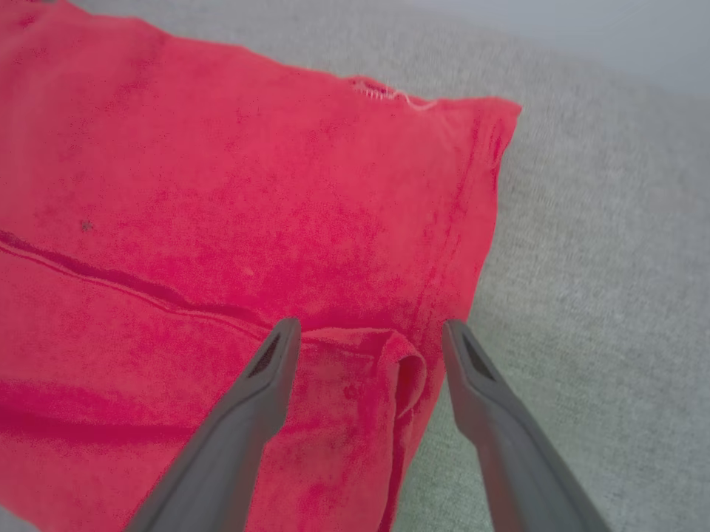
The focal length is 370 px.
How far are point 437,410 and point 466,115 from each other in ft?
0.418

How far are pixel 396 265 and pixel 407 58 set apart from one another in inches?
4.71

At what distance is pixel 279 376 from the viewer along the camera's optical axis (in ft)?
0.274

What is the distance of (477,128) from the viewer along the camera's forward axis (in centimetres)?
16.0

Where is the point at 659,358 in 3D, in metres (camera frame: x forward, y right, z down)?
(0.138, 0.120, 0.037)

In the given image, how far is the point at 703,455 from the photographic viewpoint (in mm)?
128

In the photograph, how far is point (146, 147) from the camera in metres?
0.163

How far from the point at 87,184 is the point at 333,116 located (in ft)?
0.367

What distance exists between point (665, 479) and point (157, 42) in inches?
11.57

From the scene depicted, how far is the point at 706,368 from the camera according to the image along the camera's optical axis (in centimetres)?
13.6

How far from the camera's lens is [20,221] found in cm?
15.4

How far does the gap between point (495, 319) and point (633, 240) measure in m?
0.074

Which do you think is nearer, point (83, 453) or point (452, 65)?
point (83, 453)

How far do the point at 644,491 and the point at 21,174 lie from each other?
0.935 ft

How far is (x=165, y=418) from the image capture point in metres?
0.133

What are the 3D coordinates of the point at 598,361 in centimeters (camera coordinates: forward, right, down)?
(13.8, 9.5, 3.7)

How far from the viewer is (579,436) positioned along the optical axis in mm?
131

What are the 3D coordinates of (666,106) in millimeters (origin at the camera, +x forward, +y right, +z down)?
(180, 163, -84)

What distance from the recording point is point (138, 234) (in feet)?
0.496

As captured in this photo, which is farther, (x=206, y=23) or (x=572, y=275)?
(x=206, y=23)
